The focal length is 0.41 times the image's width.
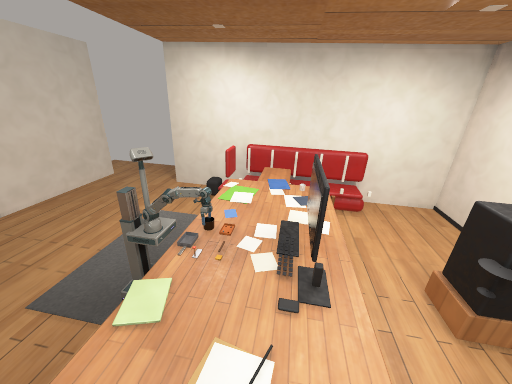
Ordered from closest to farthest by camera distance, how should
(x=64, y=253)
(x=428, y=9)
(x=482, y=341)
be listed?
1. (x=482, y=341)
2. (x=428, y=9)
3. (x=64, y=253)

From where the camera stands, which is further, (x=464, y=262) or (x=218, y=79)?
(x=218, y=79)

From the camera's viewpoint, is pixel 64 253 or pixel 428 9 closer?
pixel 428 9

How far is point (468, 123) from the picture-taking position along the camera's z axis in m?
4.065

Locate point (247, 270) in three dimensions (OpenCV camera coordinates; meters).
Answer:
(-0.068, 0.627, 1.774)

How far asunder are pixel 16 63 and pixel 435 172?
7863mm

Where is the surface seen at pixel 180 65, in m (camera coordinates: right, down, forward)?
(-1.556, -2.607, 4.581)

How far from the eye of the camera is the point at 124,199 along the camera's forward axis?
1896mm

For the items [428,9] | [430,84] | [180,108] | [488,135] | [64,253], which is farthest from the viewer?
[180,108]

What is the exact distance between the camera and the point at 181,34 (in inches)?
153.08

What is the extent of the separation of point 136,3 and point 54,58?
2962mm

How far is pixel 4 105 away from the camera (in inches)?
142.39

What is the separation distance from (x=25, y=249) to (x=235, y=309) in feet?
11.093

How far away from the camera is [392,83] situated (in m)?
4.059

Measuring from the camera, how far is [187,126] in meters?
5.039

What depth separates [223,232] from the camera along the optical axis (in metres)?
2.254

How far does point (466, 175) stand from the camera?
3981mm

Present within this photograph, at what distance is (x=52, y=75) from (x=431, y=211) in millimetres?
8042

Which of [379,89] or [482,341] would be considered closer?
[482,341]

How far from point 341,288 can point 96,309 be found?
234.0 centimetres

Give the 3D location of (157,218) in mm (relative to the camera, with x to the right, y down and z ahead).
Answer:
(-894, 241, 2018)

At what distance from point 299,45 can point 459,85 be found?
2.896 metres

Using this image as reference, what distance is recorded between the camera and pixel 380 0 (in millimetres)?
2277
